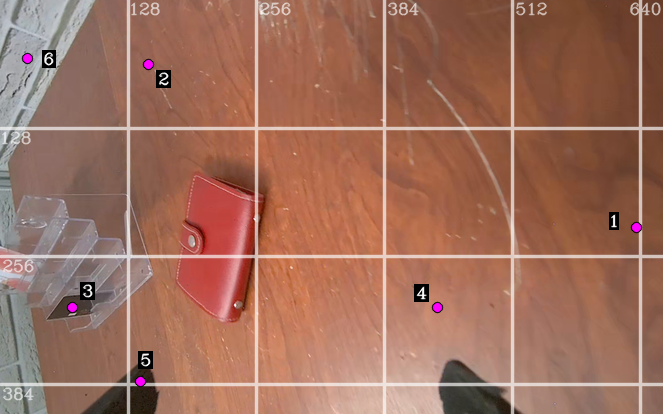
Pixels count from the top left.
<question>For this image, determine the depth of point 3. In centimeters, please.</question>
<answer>36.1cm</answer>
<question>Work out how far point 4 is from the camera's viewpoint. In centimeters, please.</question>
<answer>17.8cm</answer>
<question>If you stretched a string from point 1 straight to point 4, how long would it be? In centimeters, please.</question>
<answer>9.0cm</answer>
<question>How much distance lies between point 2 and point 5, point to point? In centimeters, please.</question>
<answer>34.1cm</answer>
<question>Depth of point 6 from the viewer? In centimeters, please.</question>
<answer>40.4cm</answer>
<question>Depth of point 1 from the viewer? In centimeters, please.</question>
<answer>14.1cm</answer>
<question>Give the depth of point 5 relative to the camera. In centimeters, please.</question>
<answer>7.7cm</answer>
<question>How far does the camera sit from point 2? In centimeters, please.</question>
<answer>30.8cm</answer>
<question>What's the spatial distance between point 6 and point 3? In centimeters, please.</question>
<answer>37.2cm</answer>
